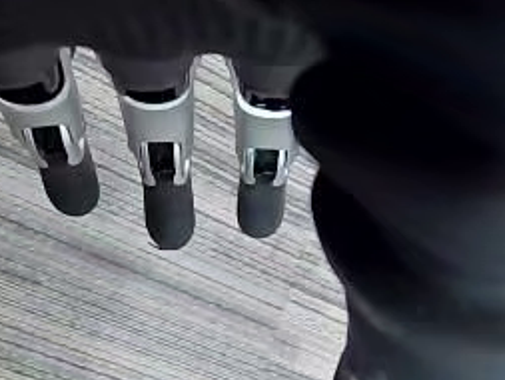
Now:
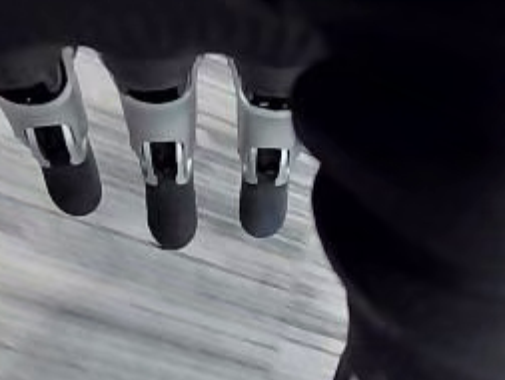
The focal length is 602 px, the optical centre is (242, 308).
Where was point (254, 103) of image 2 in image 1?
on the gripper
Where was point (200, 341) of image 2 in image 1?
[218, 293]
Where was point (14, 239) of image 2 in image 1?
hidden
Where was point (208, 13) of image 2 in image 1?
on the gripper
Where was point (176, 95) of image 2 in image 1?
on the gripper
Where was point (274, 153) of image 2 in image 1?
on the gripper
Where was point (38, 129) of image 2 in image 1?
on the gripper
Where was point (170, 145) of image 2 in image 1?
on the gripper
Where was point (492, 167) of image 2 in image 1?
on the gripper
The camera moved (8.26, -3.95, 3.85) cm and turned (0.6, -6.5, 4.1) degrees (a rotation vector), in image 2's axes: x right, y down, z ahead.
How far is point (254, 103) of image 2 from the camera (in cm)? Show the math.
Match in image 1: it moves with the camera, so can't triangulate
Estimated depth ≈ 14.6 cm
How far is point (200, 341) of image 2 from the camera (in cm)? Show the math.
Match in image 1: (218, 293)
Lens distortion: small
Corrected for the turn = (218, 293) rotated by (-0.6, 6.5, -4.1) degrees = (286, 299)
Disparity in x = 286 − 200 = 86 px
Pixels from centre = 286 − 242 = 44 px
Depth = (focal length × move right − pixels from centre × move ahead) / disparity = (602 × 8.26 − 44 × 3.85) / 86 = (4972.52 − 169.4) / 86 = 4803.12 / 86 = 55.9 cm
